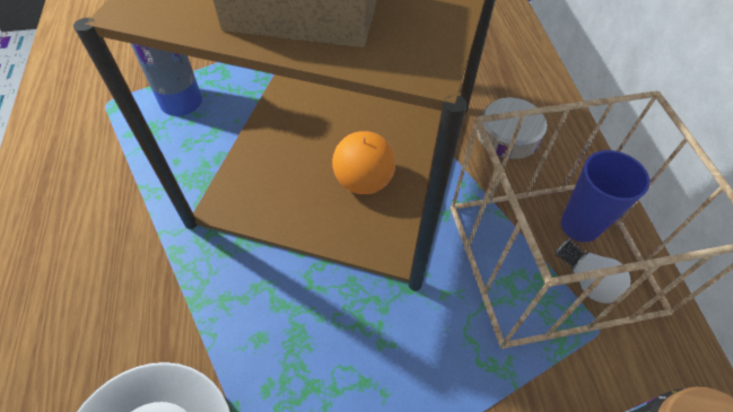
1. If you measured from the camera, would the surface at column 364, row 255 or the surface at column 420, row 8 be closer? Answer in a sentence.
Weighing the surface at column 364, row 255 against the surface at column 420, row 8 for camera distance, the nearer is the surface at column 420, row 8.
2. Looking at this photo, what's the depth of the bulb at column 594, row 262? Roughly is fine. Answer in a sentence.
From the lens, the bulb at column 594, row 262 is about 0.52 m away.
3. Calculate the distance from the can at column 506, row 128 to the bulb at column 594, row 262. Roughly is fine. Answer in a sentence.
The bulb at column 594, row 262 lies at a distance from the can at column 506, row 128 of about 0.21 m.
